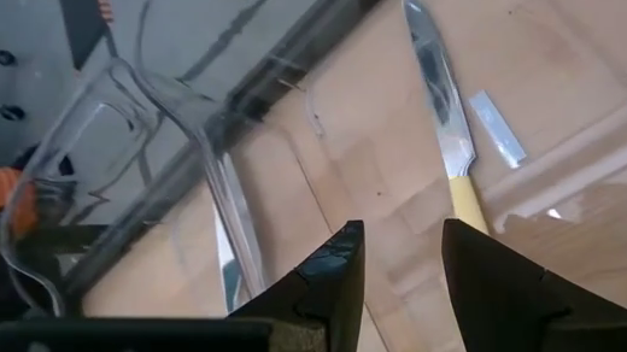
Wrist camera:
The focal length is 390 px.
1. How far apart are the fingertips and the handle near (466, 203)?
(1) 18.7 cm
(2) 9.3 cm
2
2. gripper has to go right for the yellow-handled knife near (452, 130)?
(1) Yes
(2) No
1
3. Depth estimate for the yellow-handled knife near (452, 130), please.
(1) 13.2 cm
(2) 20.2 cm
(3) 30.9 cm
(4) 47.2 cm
2
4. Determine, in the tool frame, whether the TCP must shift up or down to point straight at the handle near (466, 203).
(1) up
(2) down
2
